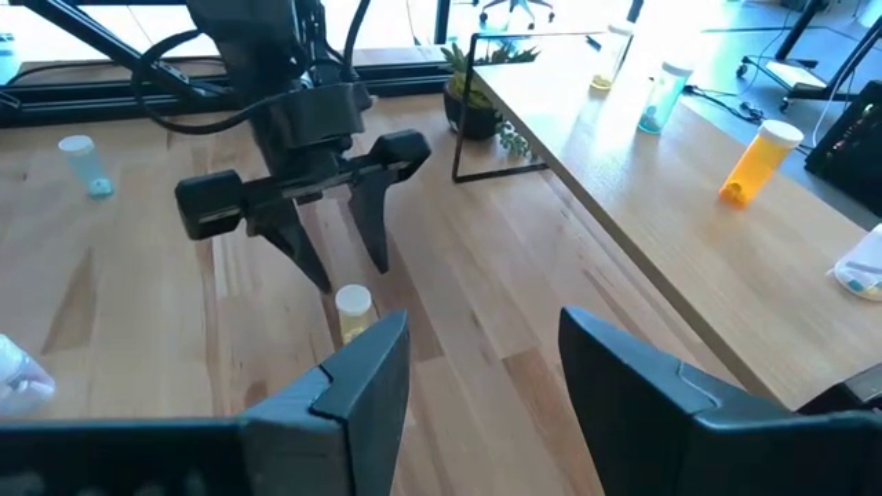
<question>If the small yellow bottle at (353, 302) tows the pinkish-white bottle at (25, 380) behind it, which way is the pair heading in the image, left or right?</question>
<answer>Right.</answer>
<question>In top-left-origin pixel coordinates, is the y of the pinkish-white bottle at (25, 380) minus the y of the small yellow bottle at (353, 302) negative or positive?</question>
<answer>Positive.</answer>
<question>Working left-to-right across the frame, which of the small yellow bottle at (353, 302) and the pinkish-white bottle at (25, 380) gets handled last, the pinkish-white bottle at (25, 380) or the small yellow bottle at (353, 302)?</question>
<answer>The small yellow bottle.</answer>
